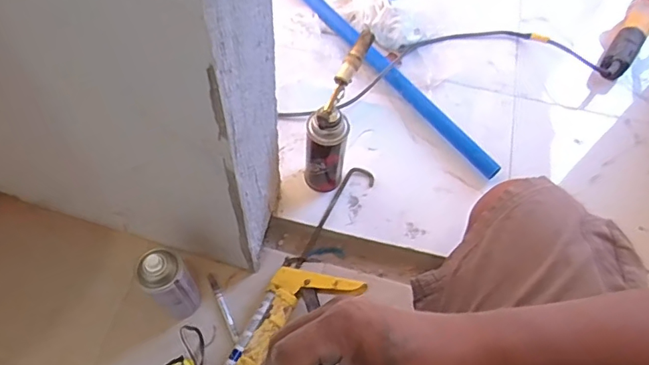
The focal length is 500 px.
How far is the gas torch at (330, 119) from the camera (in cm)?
81.9
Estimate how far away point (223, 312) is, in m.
0.808
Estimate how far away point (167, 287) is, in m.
0.710
